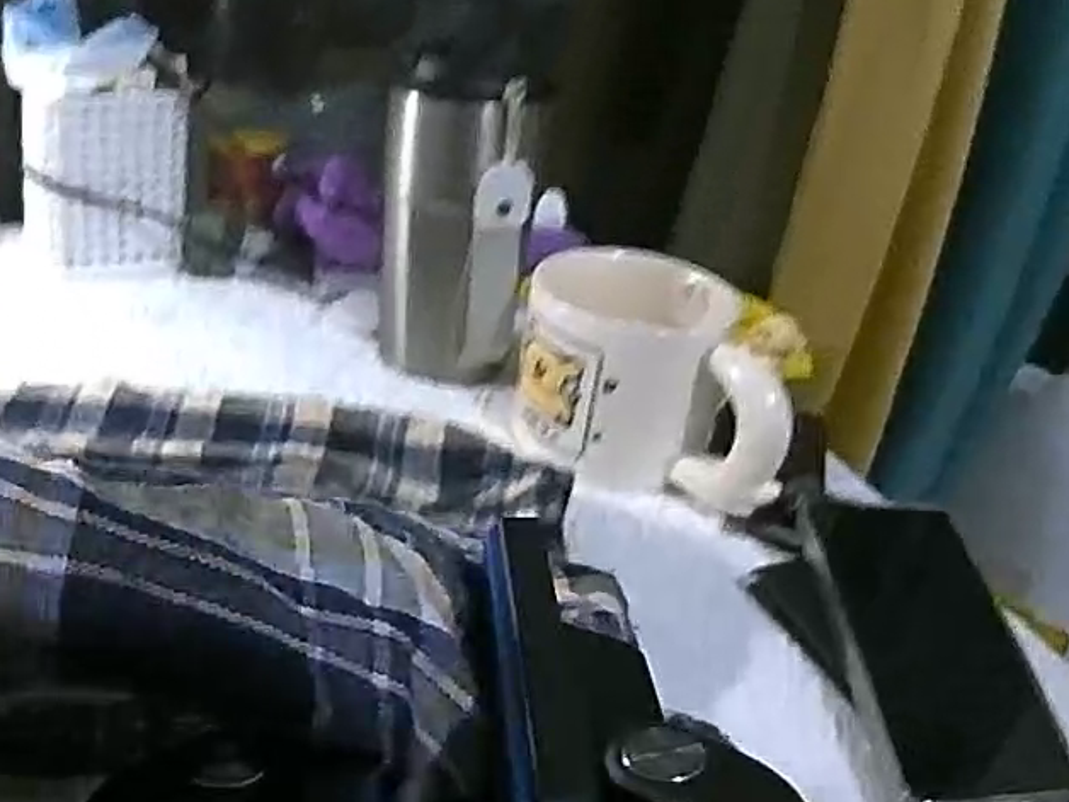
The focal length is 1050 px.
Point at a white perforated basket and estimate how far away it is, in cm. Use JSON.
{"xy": [101, 155], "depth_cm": 59.2}
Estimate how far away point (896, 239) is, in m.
0.749
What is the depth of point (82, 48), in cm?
56.0
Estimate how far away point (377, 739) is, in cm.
8.3
